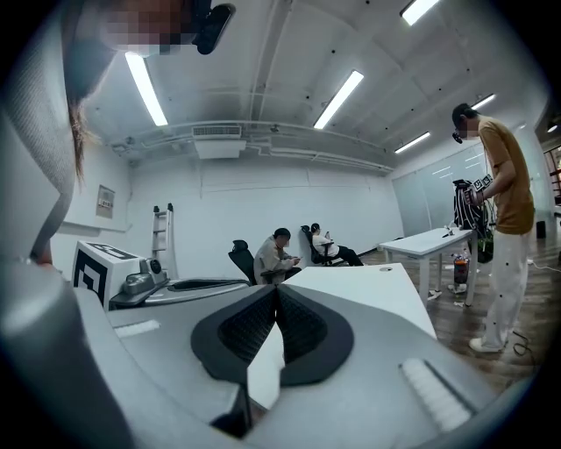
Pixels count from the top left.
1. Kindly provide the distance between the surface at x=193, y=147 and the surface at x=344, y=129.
Just about 379.0 cm.
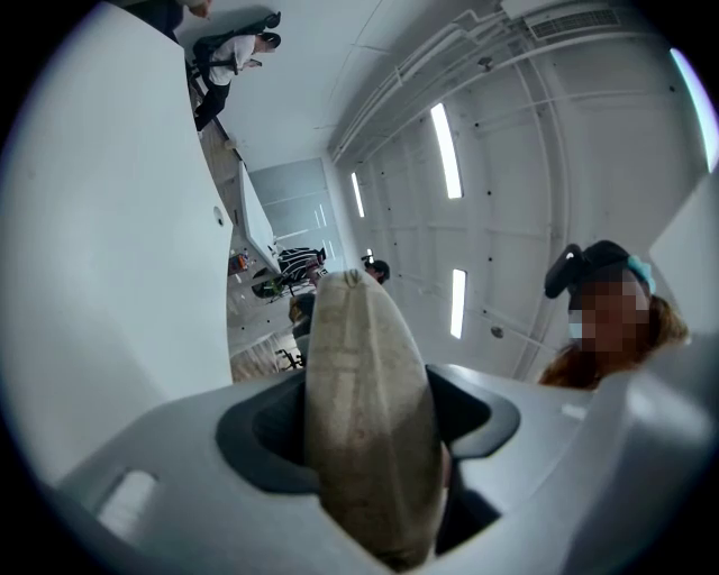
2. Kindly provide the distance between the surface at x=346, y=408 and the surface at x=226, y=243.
Just about 54.6 cm.
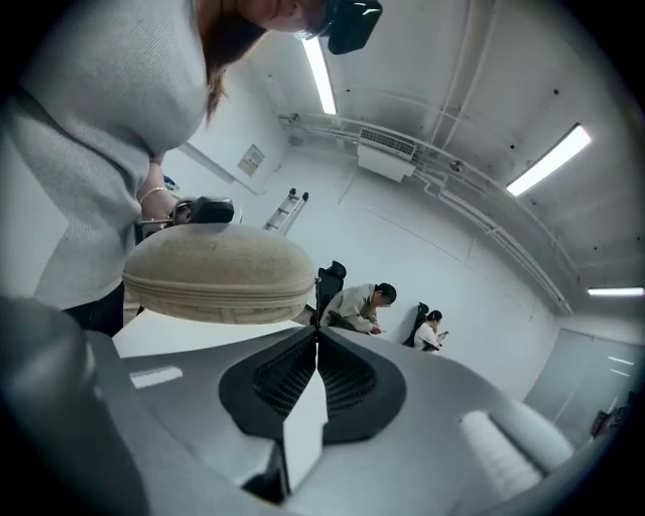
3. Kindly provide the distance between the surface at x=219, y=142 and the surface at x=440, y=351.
Just about 486.1 cm.
